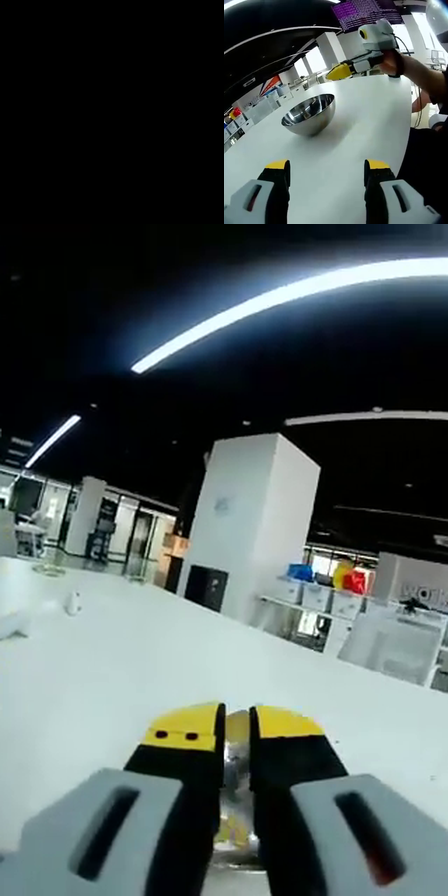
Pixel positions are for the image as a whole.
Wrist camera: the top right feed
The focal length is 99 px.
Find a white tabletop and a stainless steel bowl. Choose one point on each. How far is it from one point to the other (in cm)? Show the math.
White tabletop: at (361, 121), depth ≈ 30.1 cm
Stainless steel bowl: at (309, 113), depth ≈ 38.5 cm
Gap across the image ≈ 18.4 cm
Depth gap = 38.5 − 30.1 = 8.4 cm
Straight-line distance = √(gap across the image² + depth gap²) = √(18.4² + 8.4²) = 20.2 cm
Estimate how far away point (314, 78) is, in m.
2.734
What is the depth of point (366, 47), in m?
0.187
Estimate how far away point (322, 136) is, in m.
0.317
